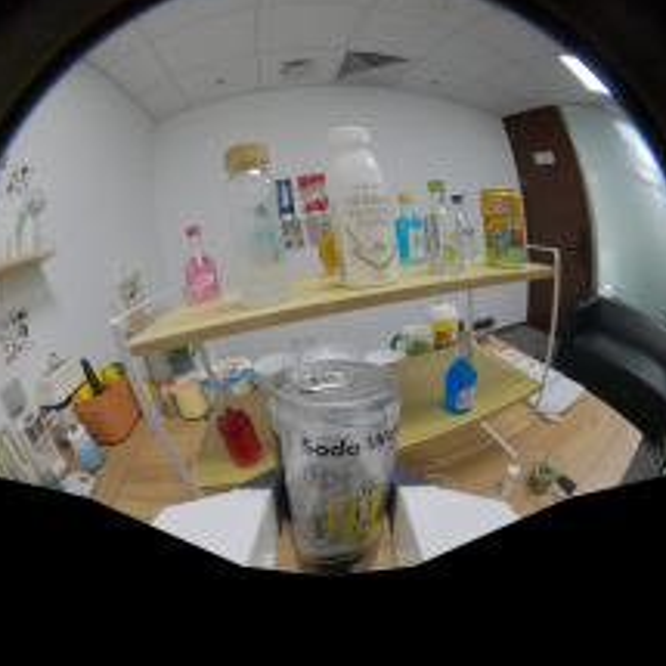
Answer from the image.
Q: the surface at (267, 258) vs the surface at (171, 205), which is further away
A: The surface at (171, 205)
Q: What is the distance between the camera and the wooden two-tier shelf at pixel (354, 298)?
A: 8.1 in
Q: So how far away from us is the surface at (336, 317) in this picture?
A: 84.1 in
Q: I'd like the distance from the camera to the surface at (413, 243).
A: 12.7 in
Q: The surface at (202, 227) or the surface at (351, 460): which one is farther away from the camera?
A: The surface at (202, 227)
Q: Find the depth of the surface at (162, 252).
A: 67.0 in
